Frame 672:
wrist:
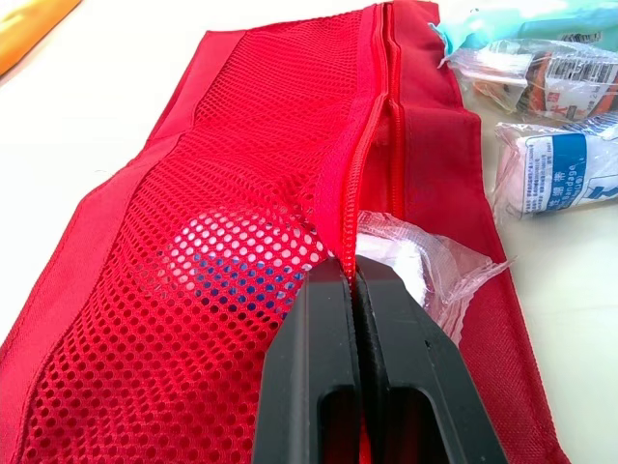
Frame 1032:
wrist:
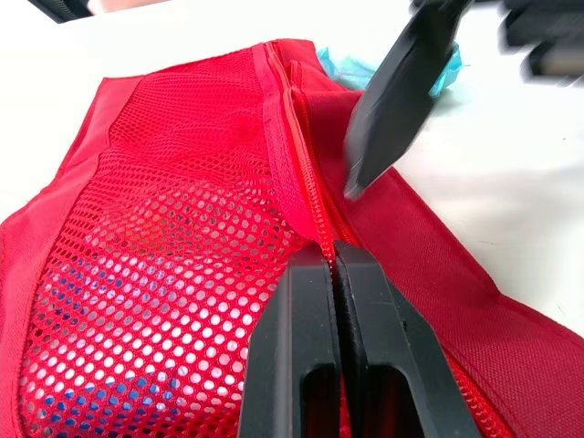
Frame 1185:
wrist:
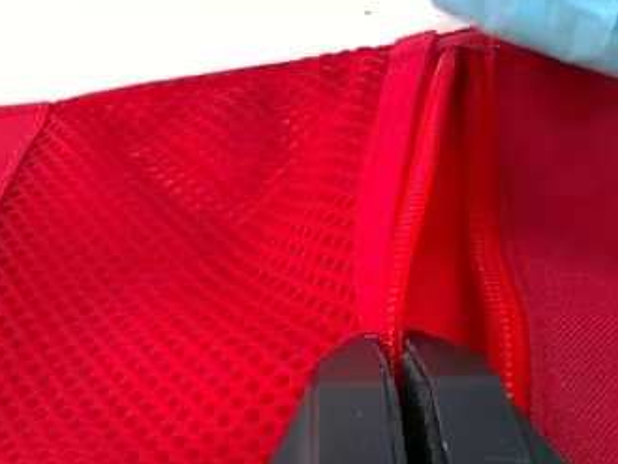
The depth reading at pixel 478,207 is 5.1 inches.
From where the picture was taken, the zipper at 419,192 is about 4.9 inches away.
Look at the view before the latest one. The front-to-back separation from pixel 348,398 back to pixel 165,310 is 1.6 inches.
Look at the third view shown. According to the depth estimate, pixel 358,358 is 3.4 inches from the camera.
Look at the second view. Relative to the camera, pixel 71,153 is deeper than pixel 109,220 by 3.1 inches.
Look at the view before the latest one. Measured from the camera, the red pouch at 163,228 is 5.0 inches away.
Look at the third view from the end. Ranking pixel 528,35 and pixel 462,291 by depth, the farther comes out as pixel 528,35.
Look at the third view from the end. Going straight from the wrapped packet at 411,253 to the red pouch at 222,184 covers 3.1 inches.
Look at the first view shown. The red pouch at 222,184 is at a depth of 6.0 inches.
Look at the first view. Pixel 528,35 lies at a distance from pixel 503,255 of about 5.0 inches.
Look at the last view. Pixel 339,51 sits 6.7 inches from the camera.
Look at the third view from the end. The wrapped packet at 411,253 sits 4.6 inches from the camera.
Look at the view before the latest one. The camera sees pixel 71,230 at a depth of 5.4 inches.
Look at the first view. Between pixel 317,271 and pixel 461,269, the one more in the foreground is pixel 317,271.
